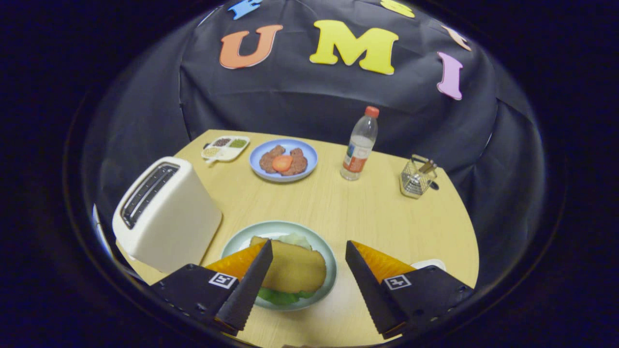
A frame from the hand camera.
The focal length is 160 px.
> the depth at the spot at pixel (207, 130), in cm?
It's 68.2 cm away.
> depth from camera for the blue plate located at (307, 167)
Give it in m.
Maybe 0.462 m.
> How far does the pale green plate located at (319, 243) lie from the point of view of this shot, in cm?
Looks like 26.8 cm.
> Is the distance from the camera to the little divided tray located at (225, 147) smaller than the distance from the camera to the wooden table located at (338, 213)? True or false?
False.
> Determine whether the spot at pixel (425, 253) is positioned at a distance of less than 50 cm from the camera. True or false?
True.
